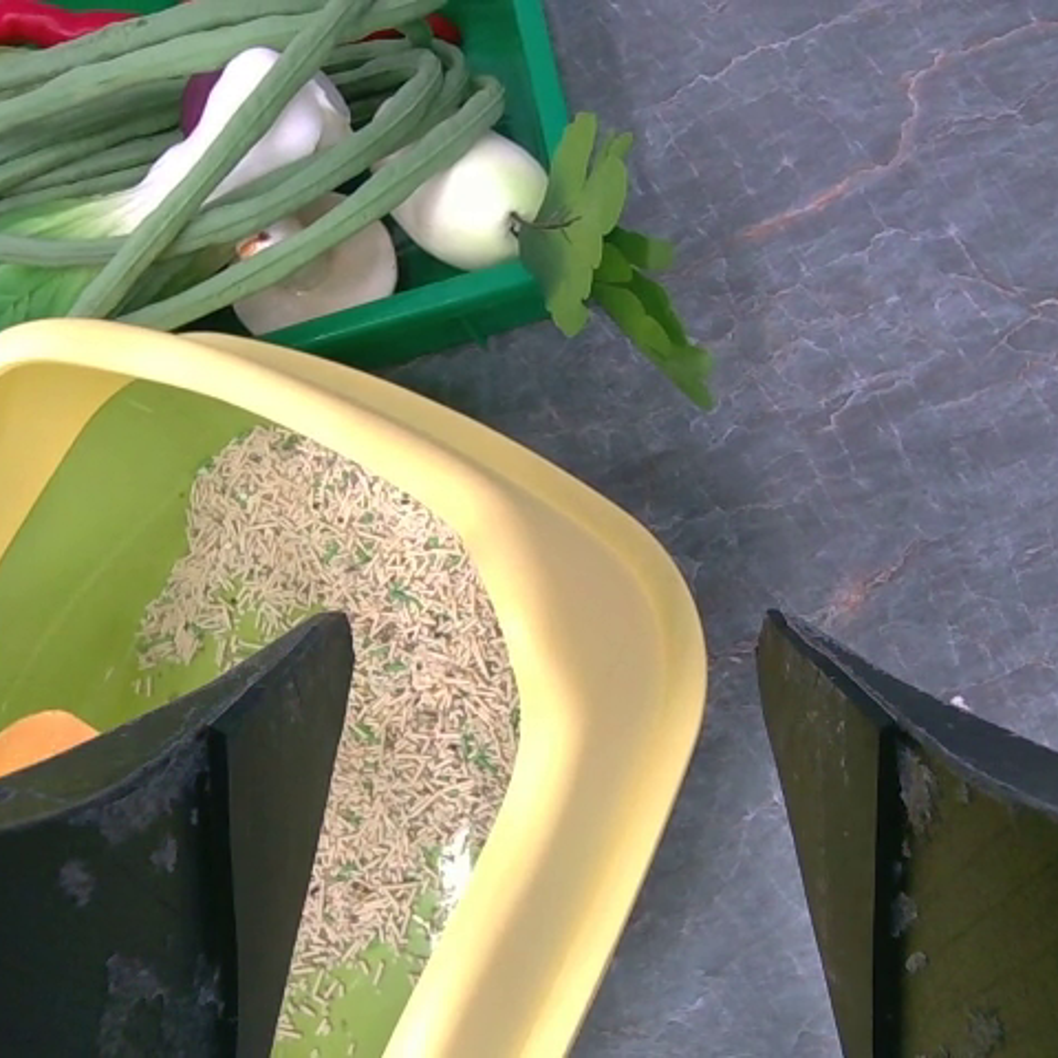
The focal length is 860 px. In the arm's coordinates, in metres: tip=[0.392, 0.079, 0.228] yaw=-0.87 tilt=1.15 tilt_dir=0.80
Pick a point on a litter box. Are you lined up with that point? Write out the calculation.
Litter box: at (16, 567)
Where the gripper would land if lowered straight down: (637, 684)
Error right in the image: about -0.248 m
Error up in the image: about 0.053 m
Image right, in the arm's axes = (cos(yaw), sin(yaw)) = (cos(-0.87), sin(-0.87)) = (0.645, -0.764)
Image up, in the arm's axes = (-sin(yaw), cos(yaw)) = (0.764, 0.645)
Move = error right * image right + error up * image up = -0.248 * (0.645, -0.764) + 0.053 * (0.764, 0.645) = (-0.119, 0.224) m
Goal = tip + move = (0.392, 0.079) + (-0.119, 0.224) = (0.273, 0.303) m
Length of the move = sqrt((-0.119)^2 + 0.224^2) = 0.254 m
Lined up (within 0.02 m)? 0.254 >= 0.02, so no
